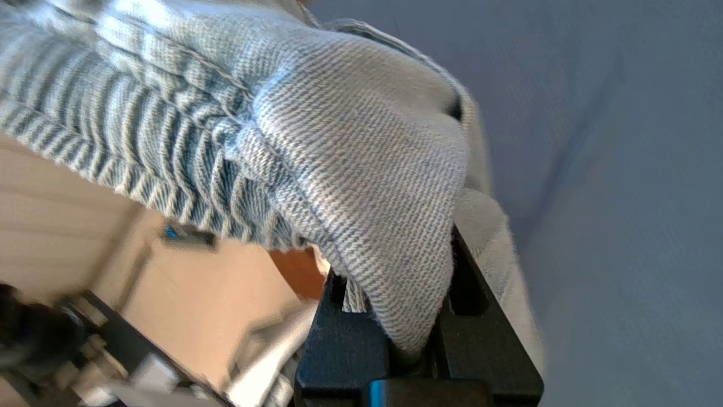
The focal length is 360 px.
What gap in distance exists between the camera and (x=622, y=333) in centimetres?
42.6

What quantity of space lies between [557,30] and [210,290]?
1470 millimetres

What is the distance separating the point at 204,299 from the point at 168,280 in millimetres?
242

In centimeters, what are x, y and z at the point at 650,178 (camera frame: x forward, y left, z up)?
(44.1, -35.5, 3.3)

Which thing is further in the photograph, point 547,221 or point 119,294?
point 119,294

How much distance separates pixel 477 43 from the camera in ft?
1.832

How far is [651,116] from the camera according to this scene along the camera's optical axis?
1.485 ft

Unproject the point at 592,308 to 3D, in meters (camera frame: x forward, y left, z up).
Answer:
(0.443, -0.283, -0.127)

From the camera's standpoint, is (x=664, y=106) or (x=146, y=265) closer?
(x=664, y=106)

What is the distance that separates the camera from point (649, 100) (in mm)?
456

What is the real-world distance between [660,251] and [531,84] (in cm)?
27.0

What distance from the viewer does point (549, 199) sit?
48.1 cm

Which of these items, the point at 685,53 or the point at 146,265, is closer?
the point at 685,53

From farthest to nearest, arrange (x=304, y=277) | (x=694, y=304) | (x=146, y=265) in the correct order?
(x=146, y=265)
(x=304, y=277)
(x=694, y=304)

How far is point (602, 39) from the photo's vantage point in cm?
49.0

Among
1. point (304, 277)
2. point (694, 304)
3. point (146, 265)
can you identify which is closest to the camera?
point (694, 304)

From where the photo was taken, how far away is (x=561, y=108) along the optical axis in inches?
19.56

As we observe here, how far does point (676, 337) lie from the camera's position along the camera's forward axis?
1.332ft

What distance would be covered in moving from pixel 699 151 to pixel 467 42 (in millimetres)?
335

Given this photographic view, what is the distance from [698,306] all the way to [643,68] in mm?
298

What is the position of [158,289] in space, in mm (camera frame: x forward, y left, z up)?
(1607, 915, -375)

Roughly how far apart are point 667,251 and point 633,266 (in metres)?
0.039

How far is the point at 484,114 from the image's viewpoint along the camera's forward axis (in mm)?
531
